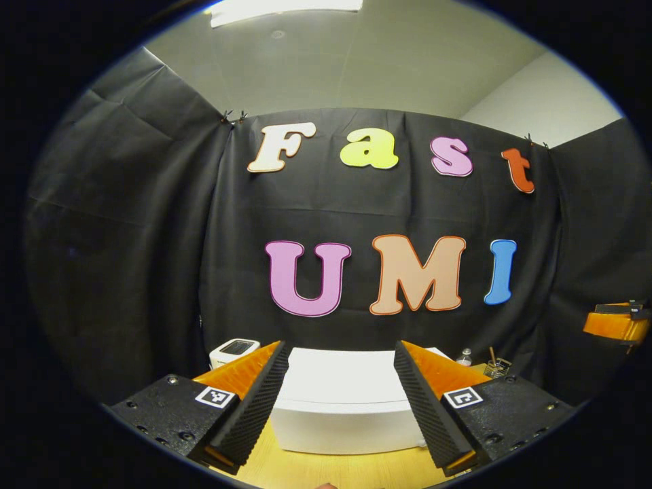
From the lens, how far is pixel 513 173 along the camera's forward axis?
660mm

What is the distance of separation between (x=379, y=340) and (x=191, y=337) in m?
0.789

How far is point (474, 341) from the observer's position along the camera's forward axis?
24.85 inches

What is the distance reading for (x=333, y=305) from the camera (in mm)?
706

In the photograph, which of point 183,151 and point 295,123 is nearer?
point 183,151

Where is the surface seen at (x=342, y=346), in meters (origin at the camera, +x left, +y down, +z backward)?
(-0.054, 0.407, -0.684)

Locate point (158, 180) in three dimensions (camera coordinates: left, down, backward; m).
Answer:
(0.592, -0.255, -0.564)

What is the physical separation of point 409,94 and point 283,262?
1.832 meters

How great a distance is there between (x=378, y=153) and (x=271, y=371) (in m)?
0.859

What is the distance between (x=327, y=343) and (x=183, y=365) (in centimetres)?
65.8

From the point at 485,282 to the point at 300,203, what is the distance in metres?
0.781

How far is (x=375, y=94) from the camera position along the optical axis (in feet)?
4.497

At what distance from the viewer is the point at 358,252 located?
718mm

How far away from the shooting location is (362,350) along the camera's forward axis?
67.6 centimetres

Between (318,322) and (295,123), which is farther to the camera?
(295,123)

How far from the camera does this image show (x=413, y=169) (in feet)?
2.421

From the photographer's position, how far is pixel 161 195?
59.4cm

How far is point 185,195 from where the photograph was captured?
0.719 m

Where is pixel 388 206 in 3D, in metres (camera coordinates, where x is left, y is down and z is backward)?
(-0.217, -0.152, -0.731)

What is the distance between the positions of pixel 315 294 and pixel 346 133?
73.8 cm
